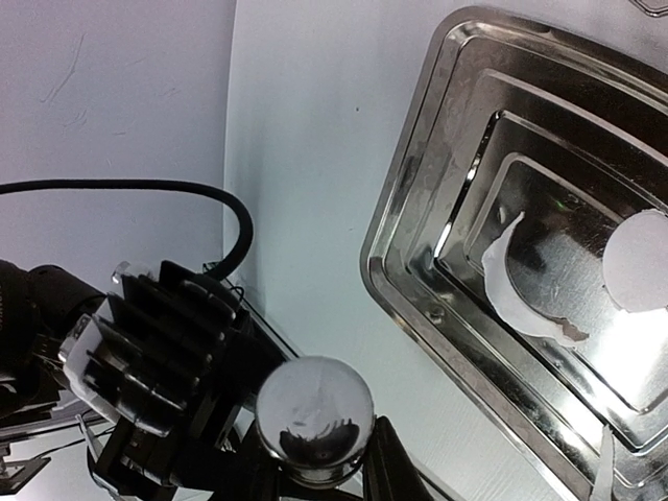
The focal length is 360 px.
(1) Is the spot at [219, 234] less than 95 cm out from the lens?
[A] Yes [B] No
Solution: [A]
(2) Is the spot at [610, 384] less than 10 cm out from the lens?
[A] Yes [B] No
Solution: [B]
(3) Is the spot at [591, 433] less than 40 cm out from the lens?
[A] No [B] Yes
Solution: [B]
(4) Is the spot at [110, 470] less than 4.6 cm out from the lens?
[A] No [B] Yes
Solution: [A]
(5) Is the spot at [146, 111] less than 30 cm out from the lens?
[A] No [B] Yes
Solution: [A]
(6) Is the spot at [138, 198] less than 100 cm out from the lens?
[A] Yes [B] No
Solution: [A]
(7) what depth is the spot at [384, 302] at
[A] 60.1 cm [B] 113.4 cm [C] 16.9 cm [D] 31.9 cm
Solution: [D]
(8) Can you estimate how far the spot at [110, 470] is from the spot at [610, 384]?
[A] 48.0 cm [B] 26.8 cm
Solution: [B]
